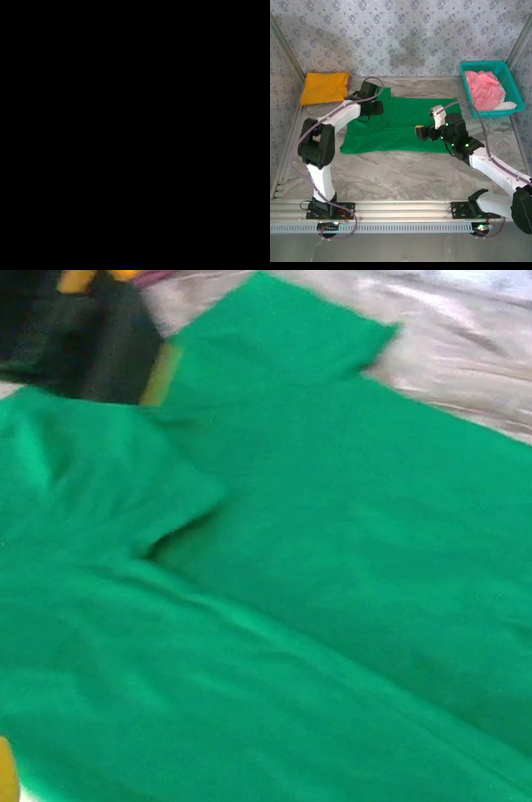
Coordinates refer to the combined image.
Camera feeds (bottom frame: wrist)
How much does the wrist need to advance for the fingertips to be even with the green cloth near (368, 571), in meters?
That'd be 0.216 m.
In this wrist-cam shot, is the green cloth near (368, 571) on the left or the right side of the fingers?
For the green cloth near (368, 571), it's right.
